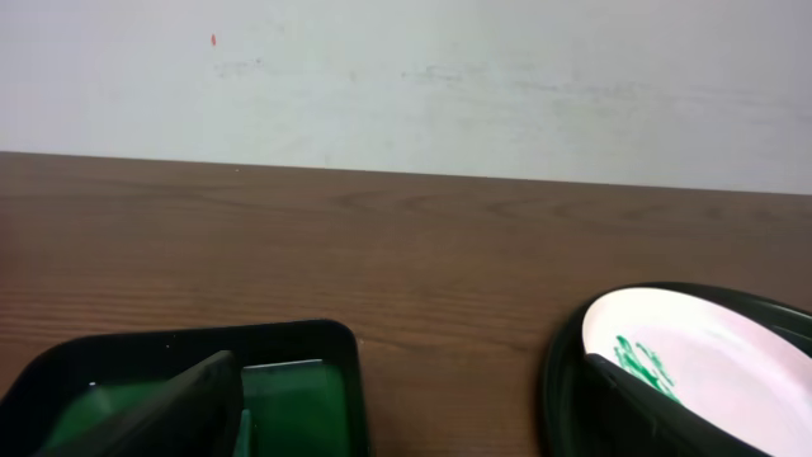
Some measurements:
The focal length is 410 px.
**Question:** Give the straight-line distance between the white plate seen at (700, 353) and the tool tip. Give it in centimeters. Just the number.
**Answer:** 34.2

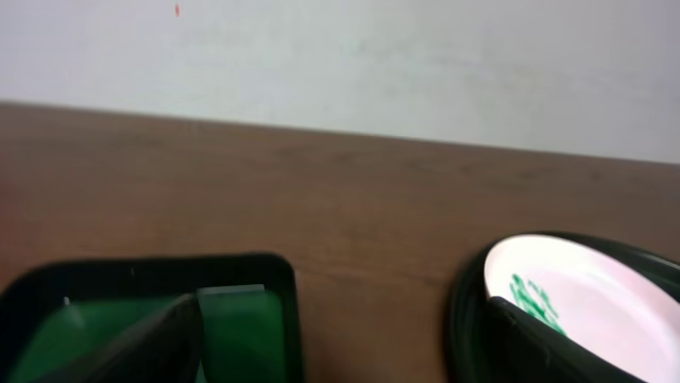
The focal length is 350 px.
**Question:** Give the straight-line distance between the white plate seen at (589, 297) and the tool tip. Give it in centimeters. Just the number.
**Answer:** 34.0

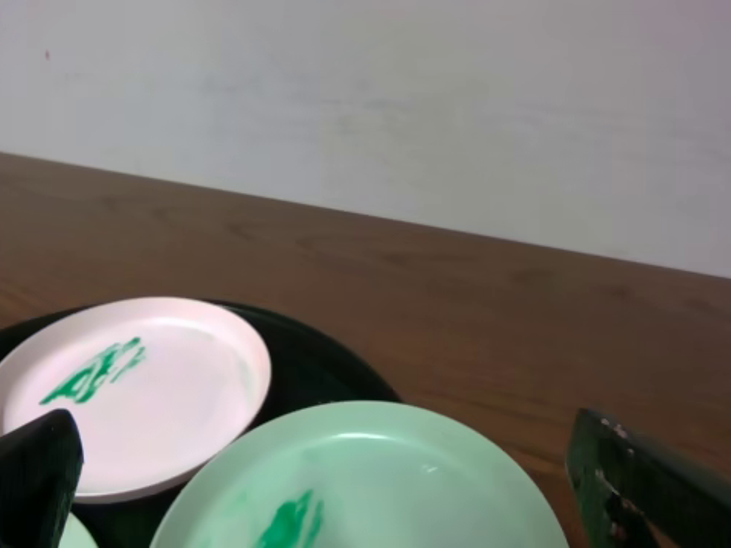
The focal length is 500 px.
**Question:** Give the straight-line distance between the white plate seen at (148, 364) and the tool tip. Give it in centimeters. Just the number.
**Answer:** 30.8

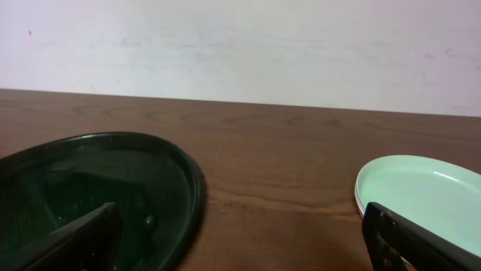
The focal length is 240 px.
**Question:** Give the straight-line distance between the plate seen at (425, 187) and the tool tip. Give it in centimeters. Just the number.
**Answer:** 37.0

